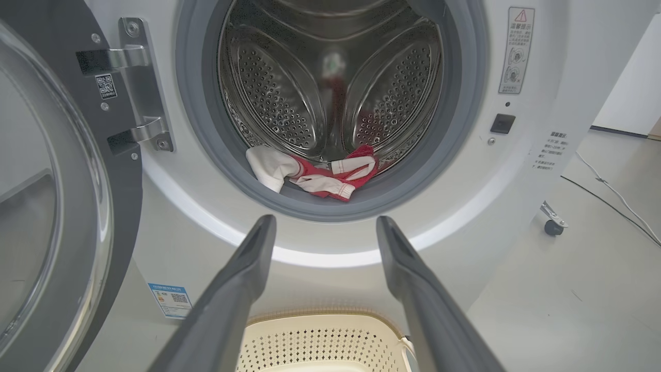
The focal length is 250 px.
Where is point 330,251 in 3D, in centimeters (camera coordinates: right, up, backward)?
(0.6, -9.9, -38.3)

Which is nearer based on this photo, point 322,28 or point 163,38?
point 163,38

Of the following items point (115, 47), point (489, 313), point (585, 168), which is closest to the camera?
point (115, 47)

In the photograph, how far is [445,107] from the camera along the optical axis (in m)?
0.281

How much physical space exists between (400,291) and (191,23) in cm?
28.3

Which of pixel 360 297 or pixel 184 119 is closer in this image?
pixel 184 119

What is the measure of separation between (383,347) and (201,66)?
18.18 inches

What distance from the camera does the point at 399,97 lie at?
0.580m

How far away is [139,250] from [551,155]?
21.91 inches

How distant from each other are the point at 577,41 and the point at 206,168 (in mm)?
410

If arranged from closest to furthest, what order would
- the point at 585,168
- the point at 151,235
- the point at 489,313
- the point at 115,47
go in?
the point at 115,47 → the point at 151,235 → the point at 489,313 → the point at 585,168

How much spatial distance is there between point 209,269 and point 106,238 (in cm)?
25.1

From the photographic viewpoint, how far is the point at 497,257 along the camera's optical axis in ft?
1.187

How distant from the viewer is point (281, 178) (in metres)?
0.351

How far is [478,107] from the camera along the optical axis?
26.6 cm

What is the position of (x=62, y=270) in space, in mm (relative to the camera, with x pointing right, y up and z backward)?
(-203, -64, -184)

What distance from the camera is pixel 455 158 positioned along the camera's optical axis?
11.86 inches

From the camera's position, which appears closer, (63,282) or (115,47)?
(63,282)

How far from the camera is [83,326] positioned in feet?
0.498

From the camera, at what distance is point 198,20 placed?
0.227 meters

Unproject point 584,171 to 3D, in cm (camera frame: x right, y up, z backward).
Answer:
(156.2, 9.8, -143.9)

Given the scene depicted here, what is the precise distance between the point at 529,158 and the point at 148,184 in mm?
451

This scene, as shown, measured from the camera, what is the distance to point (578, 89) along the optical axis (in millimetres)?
233
